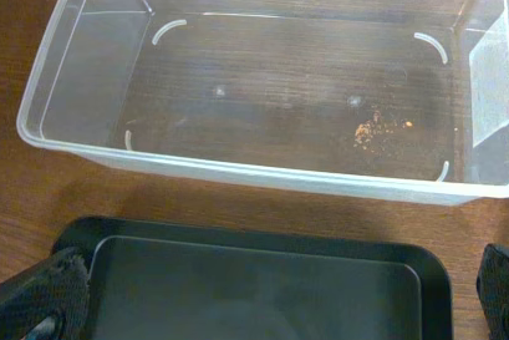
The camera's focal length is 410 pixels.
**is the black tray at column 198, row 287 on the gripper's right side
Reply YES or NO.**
NO.

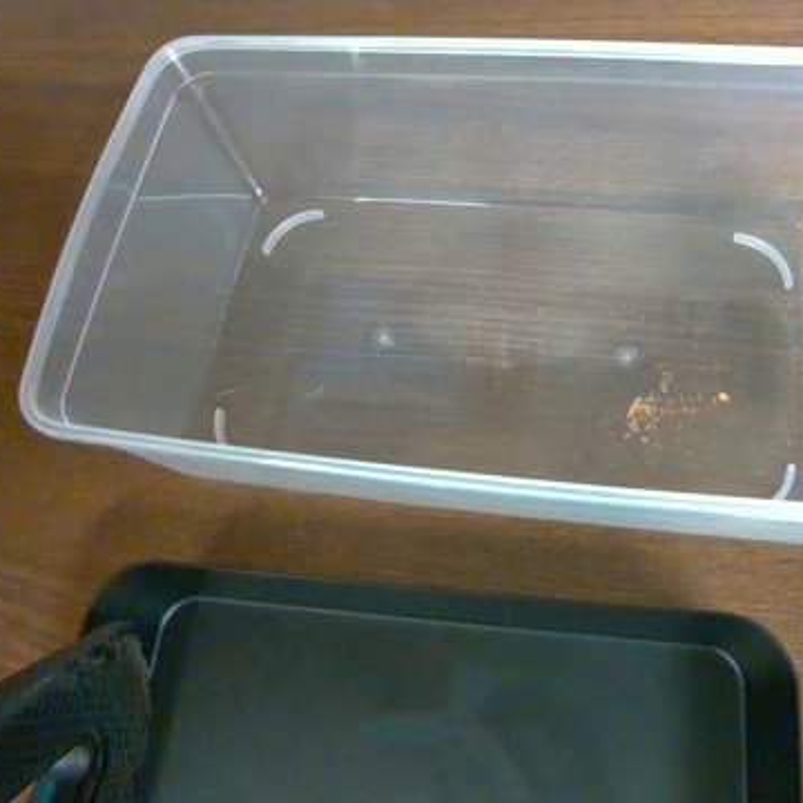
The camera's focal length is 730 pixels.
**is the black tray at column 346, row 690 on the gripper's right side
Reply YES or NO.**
NO.

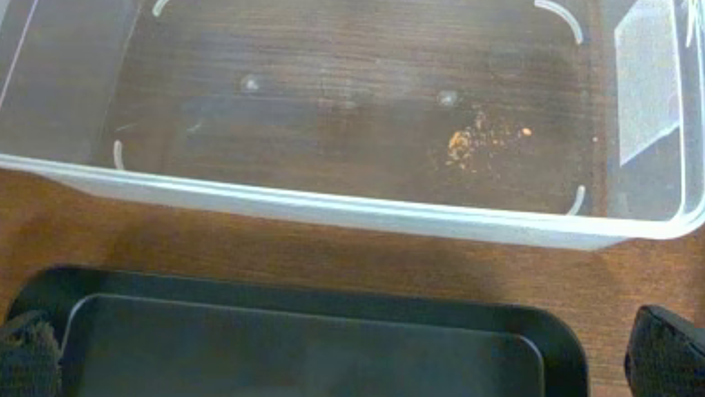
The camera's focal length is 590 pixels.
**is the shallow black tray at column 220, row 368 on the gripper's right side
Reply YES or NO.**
NO.

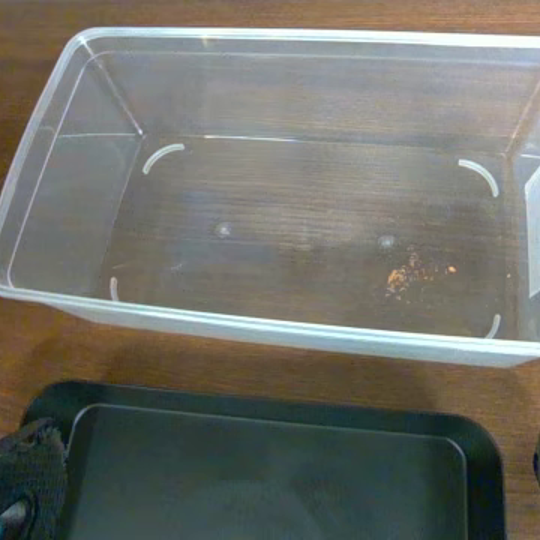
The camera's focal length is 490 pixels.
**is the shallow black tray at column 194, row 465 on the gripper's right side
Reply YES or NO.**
NO.

